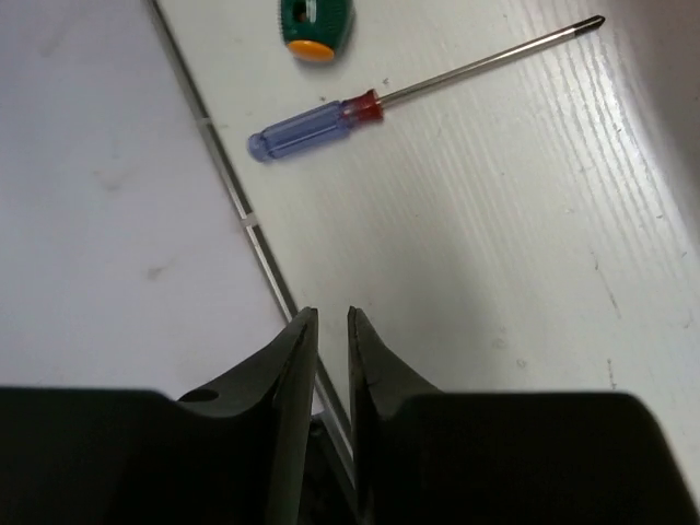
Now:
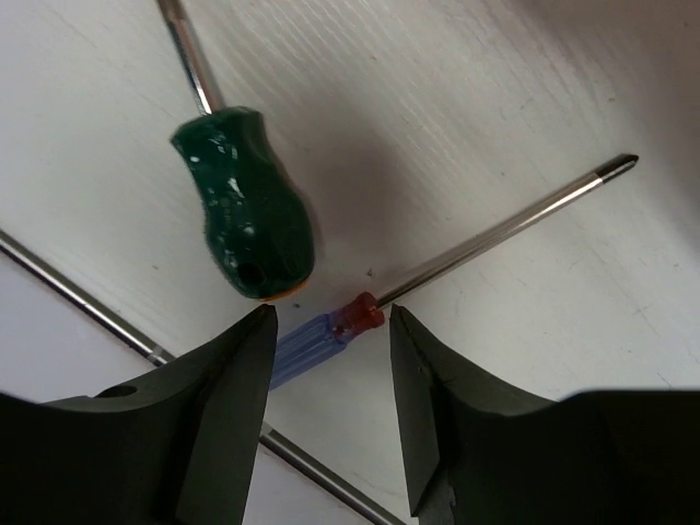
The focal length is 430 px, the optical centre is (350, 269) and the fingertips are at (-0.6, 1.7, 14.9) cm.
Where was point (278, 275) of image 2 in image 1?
[321, 16]
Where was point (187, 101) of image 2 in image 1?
out of view
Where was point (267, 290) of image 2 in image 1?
[308, 26]
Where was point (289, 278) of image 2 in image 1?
[327, 23]
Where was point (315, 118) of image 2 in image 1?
out of view
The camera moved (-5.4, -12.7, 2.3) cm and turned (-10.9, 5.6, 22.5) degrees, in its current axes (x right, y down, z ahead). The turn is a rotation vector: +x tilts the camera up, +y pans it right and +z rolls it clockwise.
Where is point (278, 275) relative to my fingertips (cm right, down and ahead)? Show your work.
Same point in image 1: (321, 16)
Lens distortion: small
With the camera's turn undone = (321, 16) rotated by (10.9, -5.6, -22.5) degrees = (143, -69)
Shift in y = -69 - 275 = -344 px
Pixels from centre = -69 - 269 = -338 px
Depth = (focal length * move down - pixels from centre * move ahead) / shift = (430 * (-12.7) - (-338) * 2.3) / (-344) = (-5461 - (-777.4)) / (-344) = -4683.6 / (-344) = 13.6 cm
Right of the camera = (x - centre x) * depth / focal length = (278 - 350) * 13.6 / 430 = -2.3 cm
Down from the camera = (y - centre y) * depth / focal length = (275 - 269) * 13.6 / 430 = 0.2 cm
Offset = (right, down, depth) - fingertips = (-2.3, 0.2, 13.6) - (-0.6, 1.7, 14.9) = (-1.7, -1.5, -1.3) cm
Would closing now pinch that exact spot? no
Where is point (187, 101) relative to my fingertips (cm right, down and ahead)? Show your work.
Same point in image 1: out of view, so can't triangulate
Estimated depth ≈ 14.1 cm
Right of the camera = (x - centre x) * depth / focal length = (187 - 350) * 14.1 / 430 = -5.3 cm
Down from the camera = (y - centre y) * depth / focal length = (101 - 269) * 14.1 / 430 = -5.5 cm
Offset = (right, down, depth) - fingertips = (-5.3, -5.5, 14.1) - (-0.6, 1.7, 14.9) = (-4.7, -7.2, -0.8) cm
Would closing now pinch that exact spot? no
